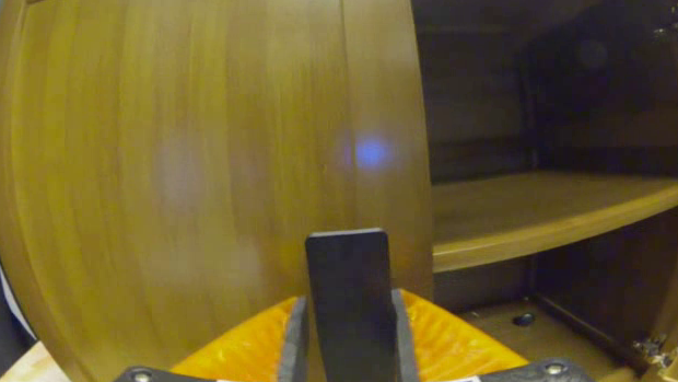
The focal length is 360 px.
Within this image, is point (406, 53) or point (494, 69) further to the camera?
point (494, 69)

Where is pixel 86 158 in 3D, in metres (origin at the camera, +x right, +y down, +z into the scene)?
(-0.145, -0.013, 0.164)

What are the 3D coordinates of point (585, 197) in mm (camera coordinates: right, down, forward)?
(230, 19, 273)

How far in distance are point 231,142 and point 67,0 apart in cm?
17.0

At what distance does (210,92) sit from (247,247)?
0.091m

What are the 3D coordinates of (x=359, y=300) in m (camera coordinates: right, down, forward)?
(0.008, 0.053, 0.141)

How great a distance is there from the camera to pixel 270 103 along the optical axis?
16.4cm

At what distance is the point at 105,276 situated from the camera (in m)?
0.174

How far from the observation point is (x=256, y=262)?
0.174 m

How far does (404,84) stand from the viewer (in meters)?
0.161

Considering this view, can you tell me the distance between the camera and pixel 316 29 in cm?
15.8

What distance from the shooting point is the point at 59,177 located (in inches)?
6.52

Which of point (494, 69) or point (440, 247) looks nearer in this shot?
point (440, 247)

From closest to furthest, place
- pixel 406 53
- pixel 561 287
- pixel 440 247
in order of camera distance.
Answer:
pixel 406 53 → pixel 440 247 → pixel 561 287

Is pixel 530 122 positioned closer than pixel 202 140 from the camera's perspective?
No

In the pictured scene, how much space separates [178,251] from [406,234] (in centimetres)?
11.8

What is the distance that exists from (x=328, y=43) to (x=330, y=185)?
81 millimetres

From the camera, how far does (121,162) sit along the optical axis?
165 millimetres

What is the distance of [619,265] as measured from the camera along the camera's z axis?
371 millimetres

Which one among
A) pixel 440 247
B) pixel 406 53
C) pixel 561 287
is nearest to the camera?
pixel 406 53

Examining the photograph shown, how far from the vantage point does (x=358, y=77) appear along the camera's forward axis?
16.1 centimetres

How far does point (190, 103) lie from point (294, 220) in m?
0.086

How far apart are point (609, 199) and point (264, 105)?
11.62 inches
